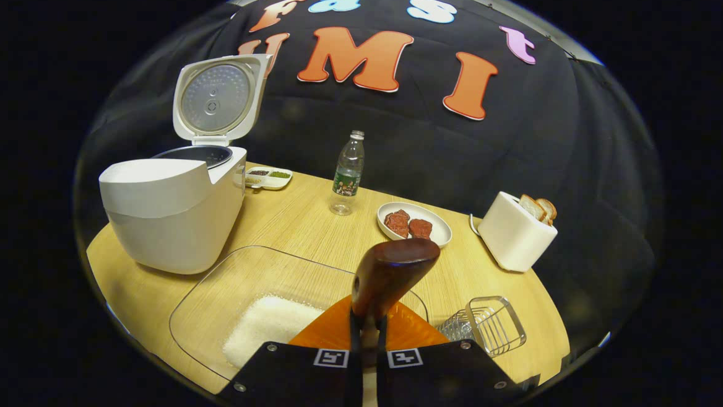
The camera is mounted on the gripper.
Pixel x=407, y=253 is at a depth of 0.074 m.
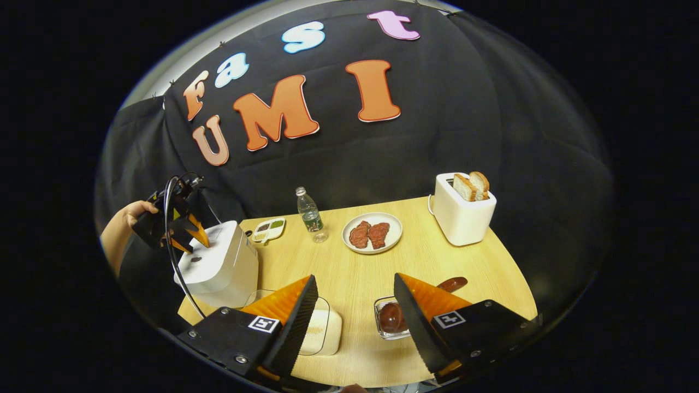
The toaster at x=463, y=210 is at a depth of 0.370 m.
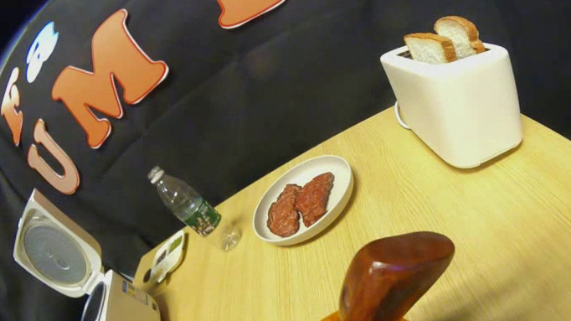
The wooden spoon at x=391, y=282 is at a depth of 0.065 m.
